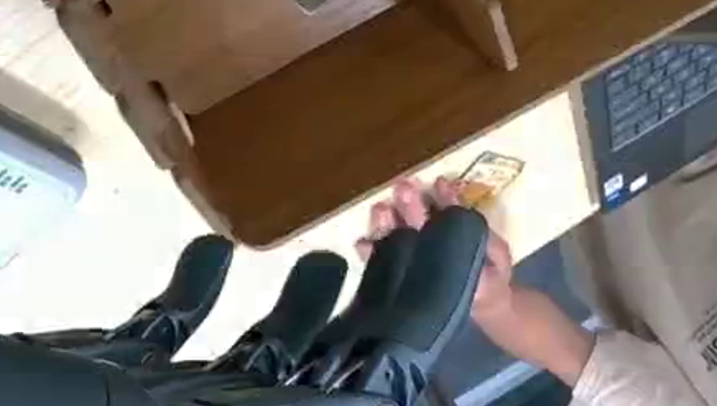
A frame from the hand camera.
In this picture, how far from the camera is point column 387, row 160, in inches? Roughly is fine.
9 inches
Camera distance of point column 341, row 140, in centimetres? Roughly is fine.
24 centimetres
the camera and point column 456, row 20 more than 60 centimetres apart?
no
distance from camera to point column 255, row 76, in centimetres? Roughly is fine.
26 centimetres
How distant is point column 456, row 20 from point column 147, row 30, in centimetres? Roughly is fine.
11 centimetres
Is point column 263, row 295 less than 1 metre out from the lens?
yes
